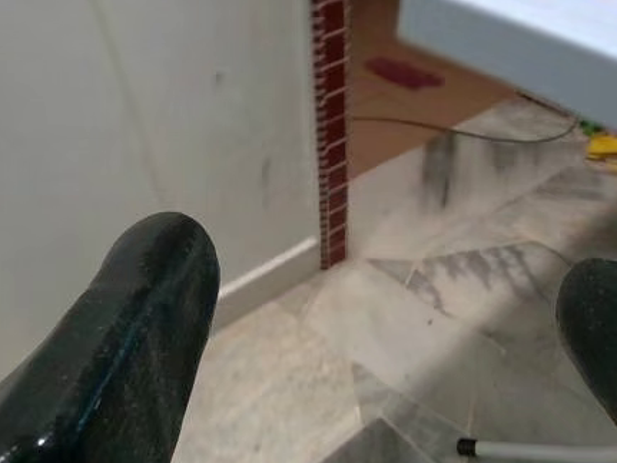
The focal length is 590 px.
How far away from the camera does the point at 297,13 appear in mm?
874

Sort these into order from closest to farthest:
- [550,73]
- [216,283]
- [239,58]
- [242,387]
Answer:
[216,283] → [550,73] → [239,58] → [242,387]

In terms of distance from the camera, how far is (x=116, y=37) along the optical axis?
73.6cm

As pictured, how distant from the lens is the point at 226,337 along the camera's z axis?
3.514ft

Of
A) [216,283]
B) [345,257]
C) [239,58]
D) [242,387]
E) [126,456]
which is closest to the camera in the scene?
[126,456]

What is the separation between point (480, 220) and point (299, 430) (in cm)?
63.4

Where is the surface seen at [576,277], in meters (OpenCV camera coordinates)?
(0.047, 0.008, 0.098)

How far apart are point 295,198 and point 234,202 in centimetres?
13.1

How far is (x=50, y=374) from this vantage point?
0.063 meters

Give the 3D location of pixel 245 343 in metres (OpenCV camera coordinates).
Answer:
(-0.111, 0.200, 1.059)

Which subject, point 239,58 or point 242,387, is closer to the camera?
point 239,58

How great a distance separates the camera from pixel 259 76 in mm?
888

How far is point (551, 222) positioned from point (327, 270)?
1.735 ft

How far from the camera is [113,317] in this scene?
70mm

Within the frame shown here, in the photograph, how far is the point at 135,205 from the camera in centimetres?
86.0

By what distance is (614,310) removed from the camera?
8.6 cm

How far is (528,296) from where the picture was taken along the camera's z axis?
112.4 cm

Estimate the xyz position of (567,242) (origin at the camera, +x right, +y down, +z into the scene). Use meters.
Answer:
(0.564, 0.025, 1.227)

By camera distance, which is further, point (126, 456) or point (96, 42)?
point (96, 42)

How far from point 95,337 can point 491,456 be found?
3.062 ft

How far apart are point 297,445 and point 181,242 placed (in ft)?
2.925

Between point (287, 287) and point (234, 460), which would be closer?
point (234, 460)

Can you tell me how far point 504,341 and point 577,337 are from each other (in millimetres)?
1013
